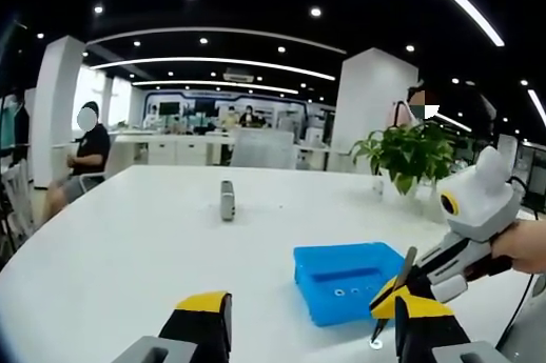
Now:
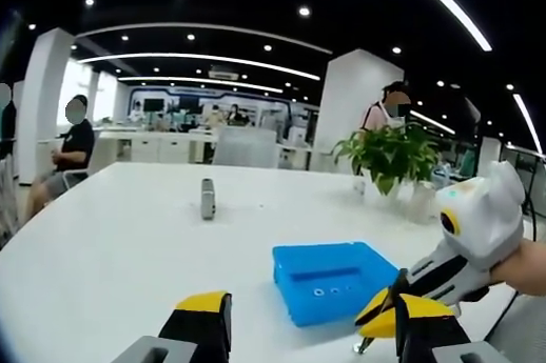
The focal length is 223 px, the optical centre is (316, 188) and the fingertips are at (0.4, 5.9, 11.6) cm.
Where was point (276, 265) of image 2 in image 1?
[297, 266]
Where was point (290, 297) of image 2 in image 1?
[311, 297]
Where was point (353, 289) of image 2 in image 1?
[373, 289]
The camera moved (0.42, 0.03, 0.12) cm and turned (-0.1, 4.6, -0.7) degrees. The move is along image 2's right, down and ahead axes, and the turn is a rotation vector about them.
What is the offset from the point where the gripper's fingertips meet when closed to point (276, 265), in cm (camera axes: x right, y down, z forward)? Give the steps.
Same point in image 1: (297, 266)
Lens distortion: small
Without the rotation = (297, 266) rotated by (0.1, -4.6, 0.7) degrees = (278, 266)
Parallax in x = 278 - 276 = 2 px, too small to triangulate
Depth ≈ 28.6 cm
Right of the camera ≈ -5.3 cm
Down from the camera ≈ 10.5 cm
Offset = (right, down, depth) - fingertips = (-5.3, 10.5, 28.6) - (0.4, 5.9, 11.6) = (-5.7, 4.6, 17.0) cm
Would the fingertips close on that exact spot? no
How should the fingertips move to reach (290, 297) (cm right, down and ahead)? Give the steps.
Same point in image 1: (311, 297)
Lens distortion: small
Without the rotation = (311, 297) rotated by (0.1, -4.6, 0.7) degrees = (292, 297)
Parallax in x = 292 - 290 = 2 px, too small to triangulate
Depth ≈ 24.0 cm
Right of the camera ≈ -3.0 cm
Down from the camera ≈ 12.9 cm
Offset = (right, down, depth) - fingertips = (-3.0, 12.9, 24.0) - (0.4, 5.9, 11.6) = (-3.4, 7.0, 12.4) cm
Would the fingertips close on that exact spot? no
